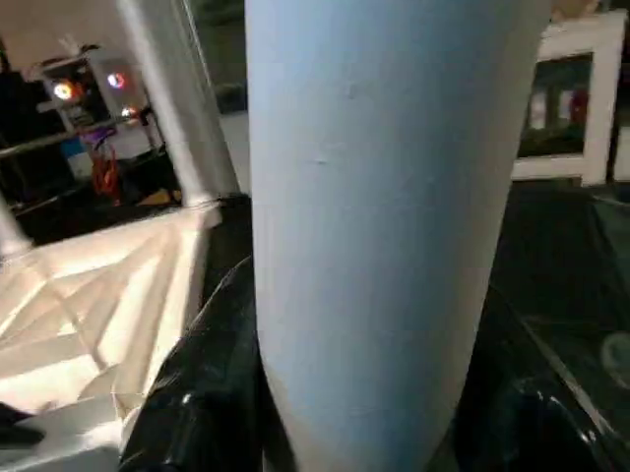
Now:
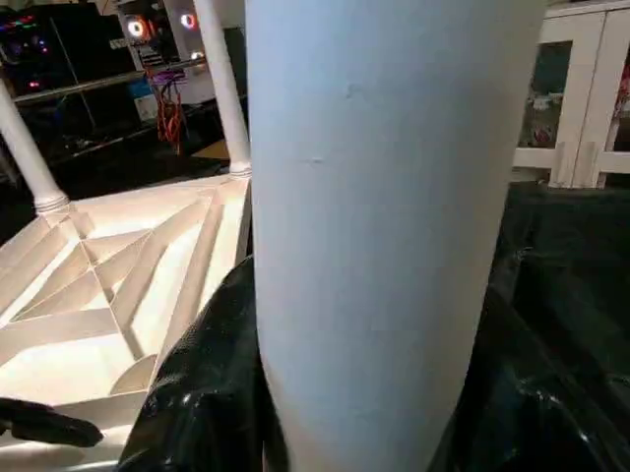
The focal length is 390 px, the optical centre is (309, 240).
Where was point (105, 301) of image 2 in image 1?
[73, 328]
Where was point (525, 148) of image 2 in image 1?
hidden
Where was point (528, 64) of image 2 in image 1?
on the gripper
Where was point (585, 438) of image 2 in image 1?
on the gripper
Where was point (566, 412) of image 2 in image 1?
on the gripper
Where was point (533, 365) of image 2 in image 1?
on the gripper
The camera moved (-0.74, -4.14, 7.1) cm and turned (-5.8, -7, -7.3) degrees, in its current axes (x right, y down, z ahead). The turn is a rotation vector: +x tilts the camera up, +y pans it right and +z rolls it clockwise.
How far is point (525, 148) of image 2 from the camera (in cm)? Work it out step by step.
In image 1: hidden, so can't triangulate
Estimated depth ≈ 108.0 cm
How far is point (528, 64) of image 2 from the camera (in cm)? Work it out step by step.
In image 1: it moves with the camera, so can't triangulate
Estimated depth ≈ 5.1 cm
